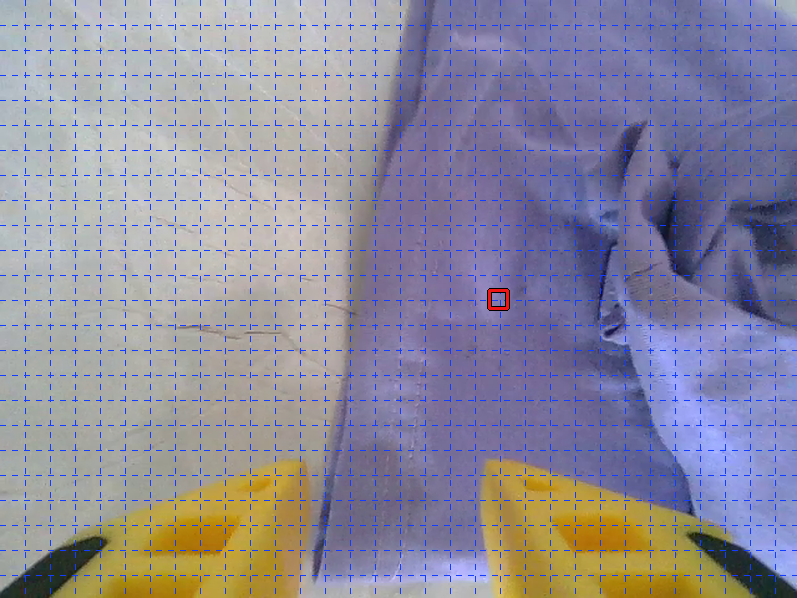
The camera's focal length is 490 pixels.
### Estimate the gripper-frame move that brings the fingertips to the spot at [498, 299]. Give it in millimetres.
Right: 33 mm / up: 6 mm / forward: 69 mm

